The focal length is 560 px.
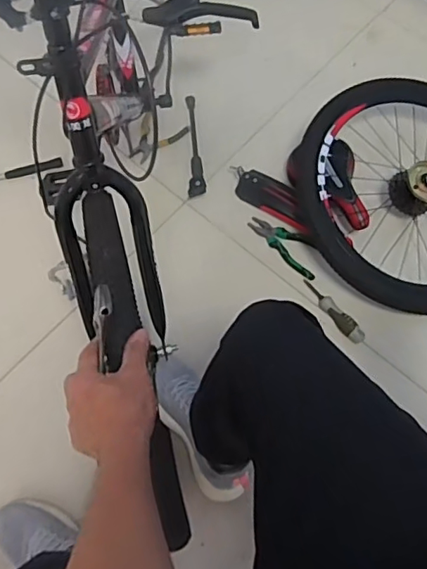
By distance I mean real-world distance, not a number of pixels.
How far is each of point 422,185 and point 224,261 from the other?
45.2cm

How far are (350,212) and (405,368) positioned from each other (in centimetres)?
33.7

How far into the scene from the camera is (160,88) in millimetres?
1139

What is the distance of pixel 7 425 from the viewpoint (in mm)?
1076

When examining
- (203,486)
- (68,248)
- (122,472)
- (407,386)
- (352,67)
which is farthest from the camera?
(352,67)

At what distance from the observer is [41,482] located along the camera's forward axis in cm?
104.1

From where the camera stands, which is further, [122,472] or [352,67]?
[352,67]

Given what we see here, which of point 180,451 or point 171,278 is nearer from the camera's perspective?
point 180,451

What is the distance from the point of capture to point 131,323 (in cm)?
64.4

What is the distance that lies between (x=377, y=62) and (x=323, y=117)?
1.249 ft

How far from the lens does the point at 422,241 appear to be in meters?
1.172

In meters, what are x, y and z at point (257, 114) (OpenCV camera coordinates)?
(0.112, -0.432, 1.365)

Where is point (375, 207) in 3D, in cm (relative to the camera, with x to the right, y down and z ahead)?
(36.8, -17.5, 123.5)

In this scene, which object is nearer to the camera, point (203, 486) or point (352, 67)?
point (203, 486)

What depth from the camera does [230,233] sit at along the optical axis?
49.03 inches

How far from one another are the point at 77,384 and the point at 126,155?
2.708 feet

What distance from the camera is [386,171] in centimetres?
120.8

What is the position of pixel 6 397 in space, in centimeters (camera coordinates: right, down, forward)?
(-38.0, 20.2, 108.4)

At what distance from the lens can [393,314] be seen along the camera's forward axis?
3.650 ft

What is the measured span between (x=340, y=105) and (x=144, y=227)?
0.637 m

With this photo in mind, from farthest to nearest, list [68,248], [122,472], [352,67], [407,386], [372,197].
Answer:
[352,67]
[372,197]
[407,386]
[68,248]
[122,472]

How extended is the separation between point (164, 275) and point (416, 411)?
59.0 cm

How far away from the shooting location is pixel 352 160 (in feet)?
4.059
